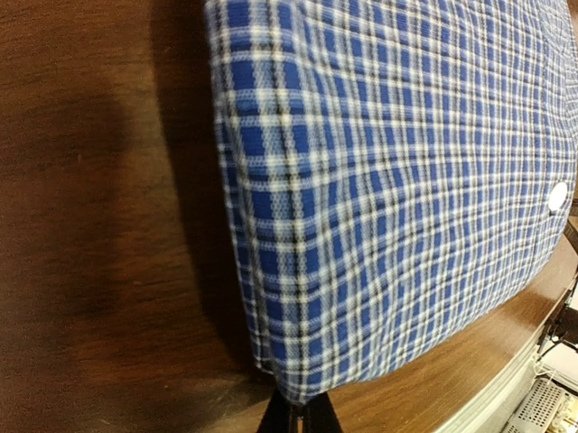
Prompt: The spot at <359, 143> is less than 1 inch from camera, true?
Response: Nope.

Prompt: How much distance separates the camera from the spot at <499, 282>? Answer in a sentence.
Response: In camera coordinates, the spot at <499, 282> has a depth of 4.2 inches.

Prompt: What's the distance from my viewpoint to the shirt at <396, 199>? Answer in a sentence. Not visible? Then just say not visible.
Response: The shirt at <396, 199> lies at roughly 2.9 inches from the camera.

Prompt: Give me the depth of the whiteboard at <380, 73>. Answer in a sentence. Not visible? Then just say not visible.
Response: not visible

